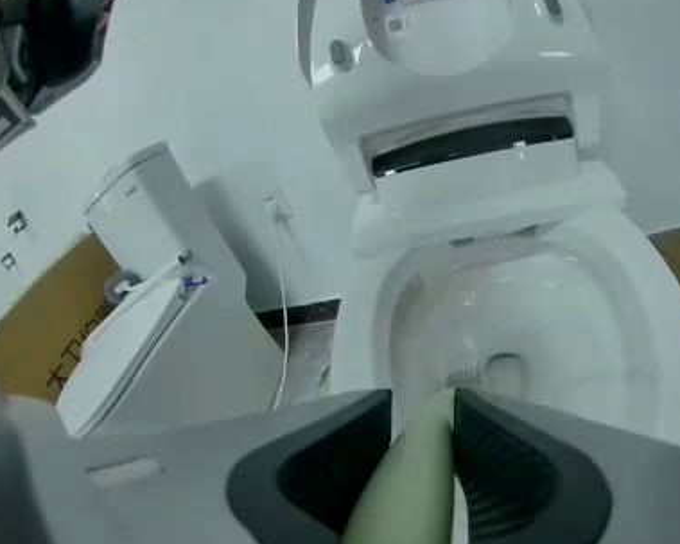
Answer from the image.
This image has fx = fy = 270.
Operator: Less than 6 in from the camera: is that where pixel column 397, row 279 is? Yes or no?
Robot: no
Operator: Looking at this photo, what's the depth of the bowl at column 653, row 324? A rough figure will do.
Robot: approximately 5 in
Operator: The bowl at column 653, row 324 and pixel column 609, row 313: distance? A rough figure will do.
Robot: approximately 4 in
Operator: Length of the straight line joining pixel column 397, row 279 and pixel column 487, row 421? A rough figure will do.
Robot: approximately 12 in
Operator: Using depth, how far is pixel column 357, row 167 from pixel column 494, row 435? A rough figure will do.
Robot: approximately 15 in
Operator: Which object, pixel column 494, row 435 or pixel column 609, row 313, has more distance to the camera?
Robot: pixel column 609, row 313
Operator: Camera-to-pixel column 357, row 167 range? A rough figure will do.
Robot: approximately 15 in
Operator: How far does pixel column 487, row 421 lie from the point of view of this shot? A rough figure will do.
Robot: approximately 3 in
